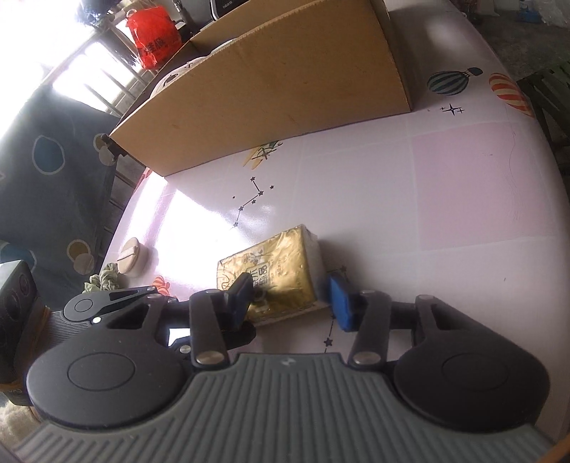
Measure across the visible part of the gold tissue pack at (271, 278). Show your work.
Actual span ≈ 4.8 cm
Endpoints: (261, 242), (283, 318)
Span in pixels = √((283 - 261)² + (318 - 242)²) = 79 px
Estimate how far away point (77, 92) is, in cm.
111.7
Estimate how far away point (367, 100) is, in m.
0.21
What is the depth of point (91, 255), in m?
1.23
